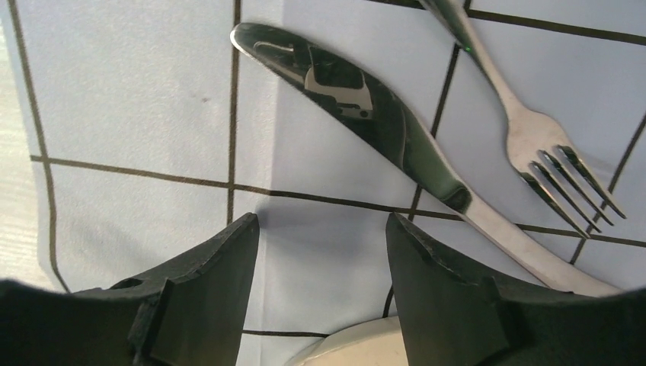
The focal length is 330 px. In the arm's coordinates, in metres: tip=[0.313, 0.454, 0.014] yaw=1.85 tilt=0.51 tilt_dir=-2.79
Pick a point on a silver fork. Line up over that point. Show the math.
Silver fork: at (542, 150)
Spot straight below the gripper: (322, 218)
Error right in the image ≈ 0.093 m
Error up in the image ≈ 0.033 m
Image right, in the arm's axes = (cos(yaw), sin(yaw)) = (cos(1.85), sin(1.85)) = (-0.276, 0.961)
Image up, in the arm's axes = (-sin(yaw), cos(yaw)) = (-0.961, -0.276)
Move = error right × image right + error up × image up = 0.093 × (-0.276, 0.961) + 0.033 × (-0.961, -0.276) = (-0.057, 0.080) m
Goal = tip + move = (0.313, 0.454) + (-0.057, 0.080) = (0.256, 0.534) m
Distance to move = √((-0.057)² + 0.080²) = 0.098 m
Lined up before the move (within 0.02 m)? 0.098 ≥ 0.02, so no
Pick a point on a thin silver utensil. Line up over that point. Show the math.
Thin silver utensil: at (333, 81)
Spot straight below the gripper: (322, 218)
Error right in the image ≈ 0.005 m
Error up in the image ≈ 0.060 m
Image right, in the arm's axes = (cos(yaw), sin(yaw)) = (cos(1.85), sin(1.85)) = (-0.276, 0.961)
Image up, in the arm's axes = (-sin(yaw), cos(yaw)) = (-0.961, -0.276)
Move = error right × image right + error up × image up = 0.005 × (-0.276, 0.961) + 0.060 × (-0.961, -0.276) = (-0.059, -0.012) m
Goal = tip + move = (0.313, 0.454) + (-0.059, -0.012) = (0.254, 0.442) m
Distance to move = √((-0.059)² + (-0.012)²) = 0.060 m
Lined up before the move (within 0.02 m)? 0.060 ≥ 0.02, so no
